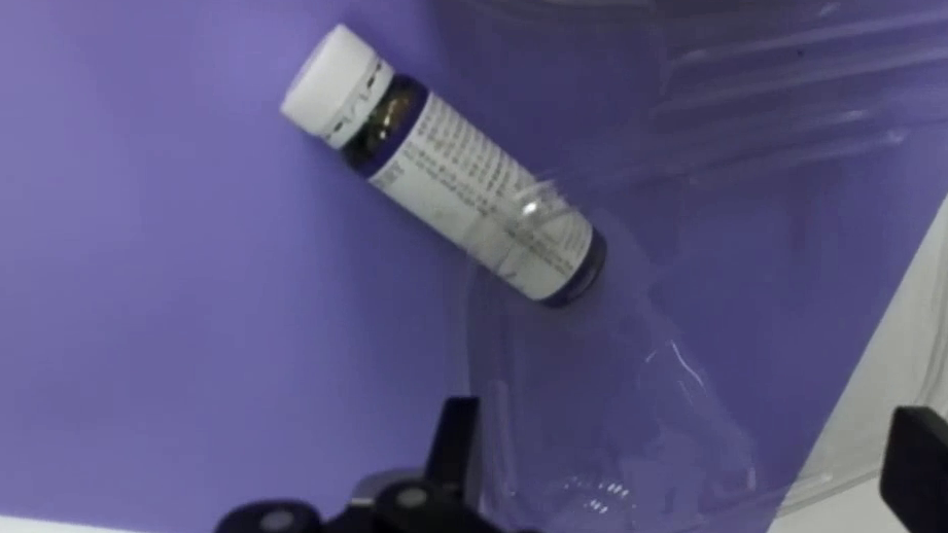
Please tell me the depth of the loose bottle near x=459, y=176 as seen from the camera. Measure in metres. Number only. 0.165
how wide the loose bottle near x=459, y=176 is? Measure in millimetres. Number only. 24
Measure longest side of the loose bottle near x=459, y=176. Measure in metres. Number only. 0.080
